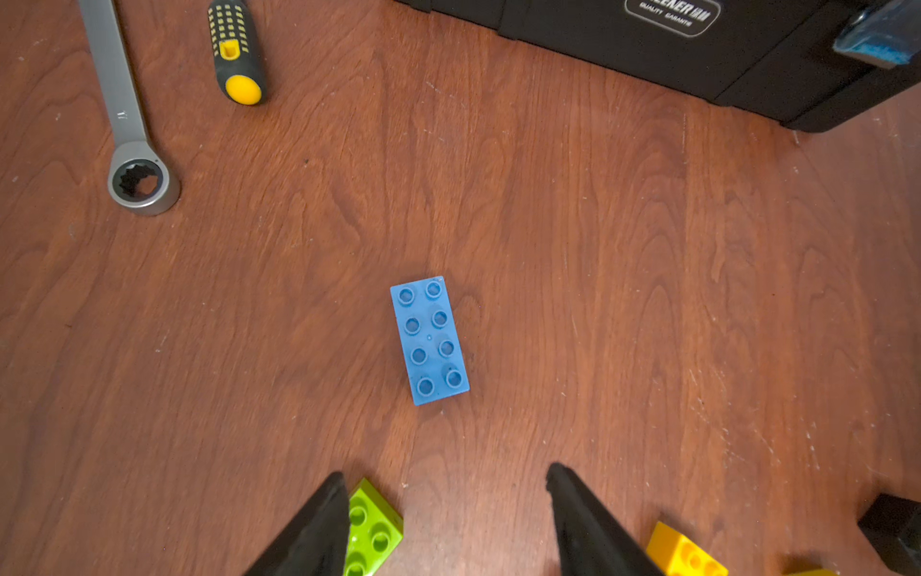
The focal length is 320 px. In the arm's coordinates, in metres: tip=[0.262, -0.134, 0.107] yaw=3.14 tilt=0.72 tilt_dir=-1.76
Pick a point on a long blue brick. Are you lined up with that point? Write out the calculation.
Long blue brick: at (429, 341)
Where the gripper would land if it went straight down: (430, 425)
Gap right in the image ≈ -0.003 m
Gap up in the image ≈ 0.044 m
Image right, in the arm's axes = (cos(yaw), sin(yaw)) = (cos(3.14), sin(3.14)) = (-1.000, 0.002)
Image up, in the arm's axes = (-sin(yaw), cos(yaw)) = (-0.002, -1.000)
Move = gap right · image right + gap up · image up = -0.003 · (-1.000, 0.002) + 0.044 · (-0.002, -1.000) = (0.003, -0.044) m
Goal = tip + move = (0.262, -0.134) + (0.003, -0.044) = (0.265, -0.178) m
Distance to move = √(0.003² + (-0.044)²) = 0.044 m
Lined up (within 0.02 m)? 0.044 ≥ 0.02, so no
